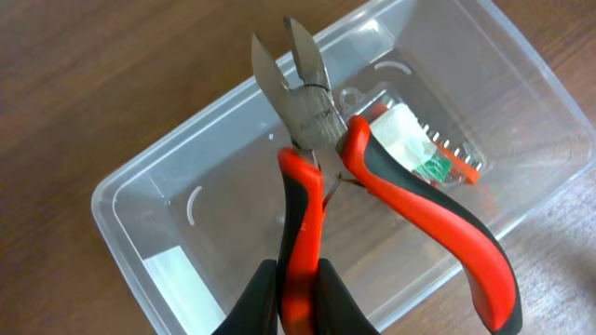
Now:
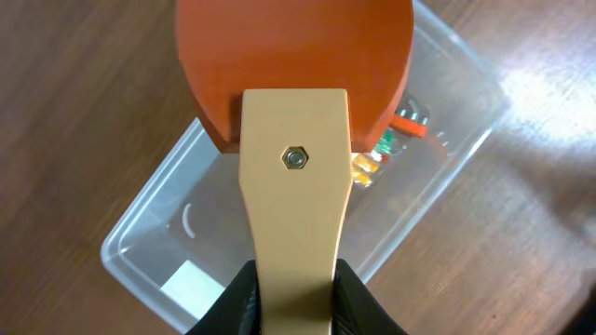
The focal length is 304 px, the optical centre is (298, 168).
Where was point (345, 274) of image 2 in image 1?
on the gripper
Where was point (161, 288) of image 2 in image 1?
[143, 262]
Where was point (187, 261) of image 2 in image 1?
[178, 247]
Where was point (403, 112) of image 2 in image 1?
[457, 151]
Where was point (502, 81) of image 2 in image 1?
[568, 148]
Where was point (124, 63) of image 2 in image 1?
[184, 28]
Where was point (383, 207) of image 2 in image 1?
[413, 250]
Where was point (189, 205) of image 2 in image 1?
[199, 188]
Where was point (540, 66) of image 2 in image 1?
out of view
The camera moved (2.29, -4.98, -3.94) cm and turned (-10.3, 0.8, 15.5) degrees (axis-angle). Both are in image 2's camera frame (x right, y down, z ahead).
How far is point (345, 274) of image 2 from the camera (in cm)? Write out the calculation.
In image 1: it moves with the camera, so can't triangulate
Depth ≈ 7.9 cm
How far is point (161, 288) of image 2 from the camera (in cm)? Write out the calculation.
In image 1: (143, 262)
Lens distortion: small
Corrected for the turn = (143, 262) rotated by (10.3, -0.8, -15.5) degrees = (168, 242)
Disparity in y = 242 - 288 = -46 px
Pixels from centre = 242 - 168 = 74 px
Depth = (focal length × move down - pixels from centre × move ahead) / disparity = (304 × (-4.98) - 74 × (-3.94)) / (-46) = (-1513.92 - (-291.56)) / (-46) = -1222.36 / (-46) = 26.6 cm
